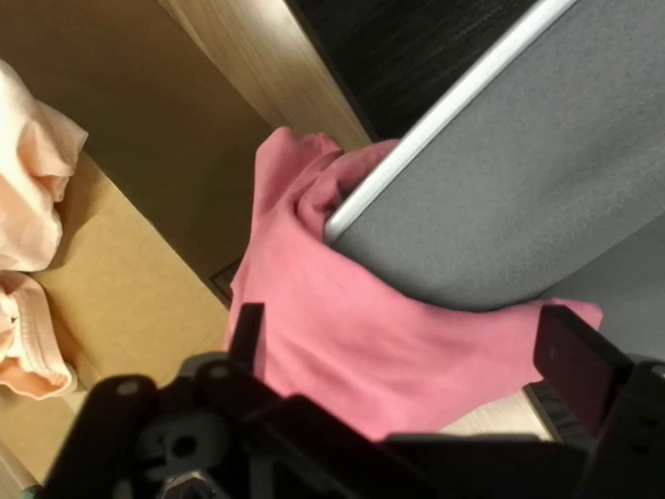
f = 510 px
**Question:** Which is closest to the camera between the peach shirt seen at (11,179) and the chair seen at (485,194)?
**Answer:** Looks like the chair.

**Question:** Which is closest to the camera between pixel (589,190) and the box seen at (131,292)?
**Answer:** Looks like pixel (589,190).

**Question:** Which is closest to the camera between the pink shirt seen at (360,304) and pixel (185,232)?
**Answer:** Looks like the pink shirt seen at (360,304).

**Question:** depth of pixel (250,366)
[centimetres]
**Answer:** The camera is 12.3 cm from pixel (250,366).

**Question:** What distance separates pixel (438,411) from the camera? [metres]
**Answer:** Depth: 0.235 m.

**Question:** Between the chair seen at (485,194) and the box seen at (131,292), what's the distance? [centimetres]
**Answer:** About 28.2 cm.

